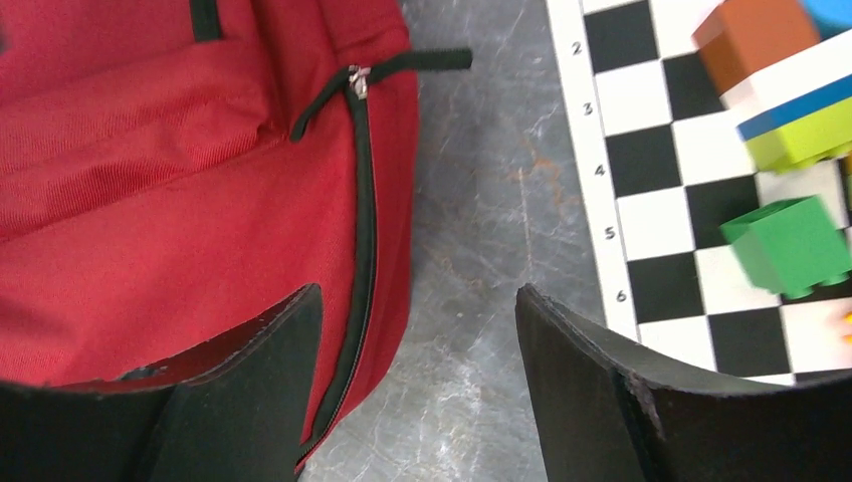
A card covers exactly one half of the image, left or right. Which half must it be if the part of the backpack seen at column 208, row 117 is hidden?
left
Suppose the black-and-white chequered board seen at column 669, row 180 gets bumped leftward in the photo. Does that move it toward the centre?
yes
